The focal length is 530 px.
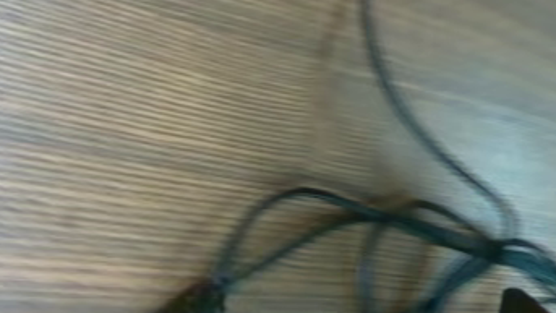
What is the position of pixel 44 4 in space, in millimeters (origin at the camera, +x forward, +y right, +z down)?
(172, -71, -47)

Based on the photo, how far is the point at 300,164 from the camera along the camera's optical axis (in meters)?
0.212

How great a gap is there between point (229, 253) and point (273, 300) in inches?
1.13

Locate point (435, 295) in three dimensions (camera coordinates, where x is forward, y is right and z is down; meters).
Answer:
(0.249, 0.076, 0.068)

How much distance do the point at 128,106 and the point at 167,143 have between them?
18 mm

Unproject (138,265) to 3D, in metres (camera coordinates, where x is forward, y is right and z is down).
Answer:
(0.198, -0.048, 0.038)

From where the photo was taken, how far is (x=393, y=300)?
9.47 inches

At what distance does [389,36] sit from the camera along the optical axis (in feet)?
0.704

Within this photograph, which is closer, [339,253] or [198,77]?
[198,77]

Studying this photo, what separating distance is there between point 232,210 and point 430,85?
101 millimetres

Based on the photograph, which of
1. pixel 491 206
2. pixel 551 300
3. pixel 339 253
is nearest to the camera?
pixel 339 253

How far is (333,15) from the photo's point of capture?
20.4cm

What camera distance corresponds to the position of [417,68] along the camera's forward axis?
222 millimetres

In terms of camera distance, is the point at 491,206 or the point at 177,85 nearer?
the point at 177,85

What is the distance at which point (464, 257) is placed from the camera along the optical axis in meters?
0.251

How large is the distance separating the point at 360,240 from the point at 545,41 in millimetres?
137

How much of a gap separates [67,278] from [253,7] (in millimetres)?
112

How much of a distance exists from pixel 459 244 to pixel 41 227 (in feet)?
0.578

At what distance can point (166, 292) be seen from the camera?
0.204 m

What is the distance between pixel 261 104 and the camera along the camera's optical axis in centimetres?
20.2

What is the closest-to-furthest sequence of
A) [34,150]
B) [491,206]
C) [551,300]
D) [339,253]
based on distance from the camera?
[34,150] < [339,253] < [491,206] < [551,300]

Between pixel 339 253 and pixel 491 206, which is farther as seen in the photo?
pixel 491 206

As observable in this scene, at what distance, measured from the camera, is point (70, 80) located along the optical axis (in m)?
0.179
